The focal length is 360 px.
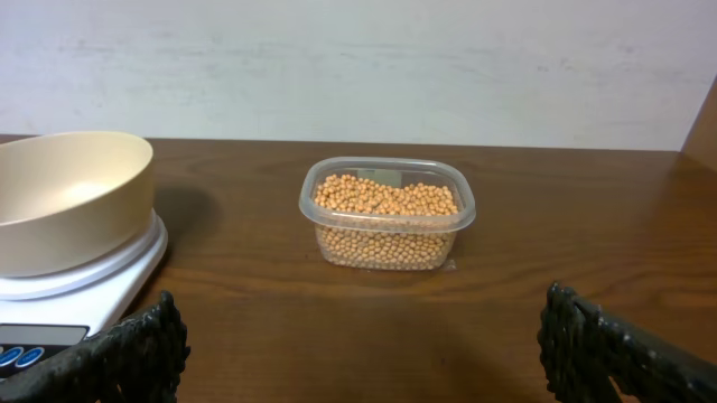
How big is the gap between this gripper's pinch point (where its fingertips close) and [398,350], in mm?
204

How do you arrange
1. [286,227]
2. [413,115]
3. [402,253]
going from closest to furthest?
[402,253] → [286,227] → [413,115]

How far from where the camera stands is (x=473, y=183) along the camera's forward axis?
1.668 ft

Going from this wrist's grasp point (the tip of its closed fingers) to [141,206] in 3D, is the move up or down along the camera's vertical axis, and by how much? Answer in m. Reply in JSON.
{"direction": "up", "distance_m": 0.029}

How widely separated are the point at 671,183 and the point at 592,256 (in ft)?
0.88

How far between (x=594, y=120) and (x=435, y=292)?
475 millimetres

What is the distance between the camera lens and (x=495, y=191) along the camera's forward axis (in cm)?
48.8

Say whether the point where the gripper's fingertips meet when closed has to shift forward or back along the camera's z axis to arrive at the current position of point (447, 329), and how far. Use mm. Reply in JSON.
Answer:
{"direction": "forward", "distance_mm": 201}

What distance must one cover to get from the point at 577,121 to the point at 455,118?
0.674ft

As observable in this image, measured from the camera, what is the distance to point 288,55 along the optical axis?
54.6 cm

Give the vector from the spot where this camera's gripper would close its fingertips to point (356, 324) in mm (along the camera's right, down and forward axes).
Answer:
(2, 68, 205)

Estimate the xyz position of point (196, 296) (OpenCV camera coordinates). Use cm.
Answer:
(-14.1, 8.6, 32.2)

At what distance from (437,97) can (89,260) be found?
1.638ft

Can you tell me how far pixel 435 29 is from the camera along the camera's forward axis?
53.0 centimetres

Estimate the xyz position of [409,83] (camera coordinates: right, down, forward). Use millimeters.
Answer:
(85, -182, 569)

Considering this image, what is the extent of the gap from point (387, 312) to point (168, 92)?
0.50 metres

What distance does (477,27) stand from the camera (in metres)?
0.53

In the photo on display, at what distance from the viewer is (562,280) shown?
34.7 cm

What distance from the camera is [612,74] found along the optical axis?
1.847ft

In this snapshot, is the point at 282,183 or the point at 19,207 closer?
the point at 19,207

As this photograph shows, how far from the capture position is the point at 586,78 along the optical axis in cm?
56.7

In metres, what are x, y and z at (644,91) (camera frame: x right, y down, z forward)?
(0.464, -0.173, 0.576)

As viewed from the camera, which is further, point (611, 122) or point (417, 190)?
point (611, 122)

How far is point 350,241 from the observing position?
12.71 inches

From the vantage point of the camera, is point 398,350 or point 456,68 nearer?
point 398,350

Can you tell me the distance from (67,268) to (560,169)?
60.8cm

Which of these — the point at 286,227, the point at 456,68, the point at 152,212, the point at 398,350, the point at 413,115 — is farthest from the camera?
the point at 413,115
